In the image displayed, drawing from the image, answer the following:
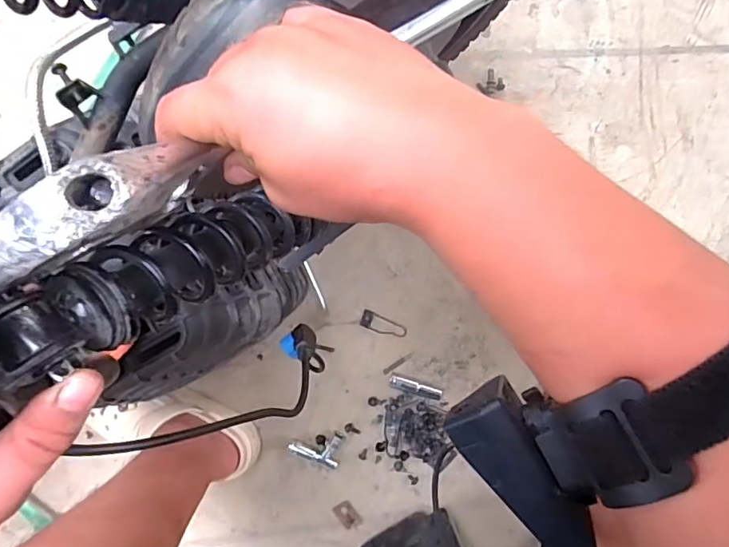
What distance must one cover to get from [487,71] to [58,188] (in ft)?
2.00

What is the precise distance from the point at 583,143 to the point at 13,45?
0.80m

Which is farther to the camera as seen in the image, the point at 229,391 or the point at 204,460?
the point at 229,391

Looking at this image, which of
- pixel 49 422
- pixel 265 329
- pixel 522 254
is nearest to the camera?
pixel 522 254

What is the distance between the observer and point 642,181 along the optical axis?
0.67 m

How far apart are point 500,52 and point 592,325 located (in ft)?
2.02

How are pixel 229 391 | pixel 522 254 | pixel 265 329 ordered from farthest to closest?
pixel 229 391 > pixel 265 329 > pixel 522 254

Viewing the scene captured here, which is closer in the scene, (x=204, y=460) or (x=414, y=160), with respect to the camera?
(x=414, y=160)

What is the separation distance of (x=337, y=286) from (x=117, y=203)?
1.832ft

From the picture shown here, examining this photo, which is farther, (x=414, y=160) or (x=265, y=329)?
(x=265, y=329)

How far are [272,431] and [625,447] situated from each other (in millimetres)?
701

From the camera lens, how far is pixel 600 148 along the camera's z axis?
0.67 m

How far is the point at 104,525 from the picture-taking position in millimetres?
472

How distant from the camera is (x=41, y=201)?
0.601 ft

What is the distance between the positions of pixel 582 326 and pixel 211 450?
617mm

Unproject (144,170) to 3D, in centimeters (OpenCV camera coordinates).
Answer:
(-8.2, -3.9, 20.1)

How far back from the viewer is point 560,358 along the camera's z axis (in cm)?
16.3

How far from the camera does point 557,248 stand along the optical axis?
0.518 feet

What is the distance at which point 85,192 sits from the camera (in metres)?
0.20

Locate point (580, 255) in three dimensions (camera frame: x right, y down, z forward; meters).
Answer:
(0.068, -0.006, 0.156)

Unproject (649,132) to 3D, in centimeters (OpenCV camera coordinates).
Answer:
(38.5, -19.1, 65.7)

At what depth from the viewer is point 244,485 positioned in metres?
0.80

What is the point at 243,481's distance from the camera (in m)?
0.80
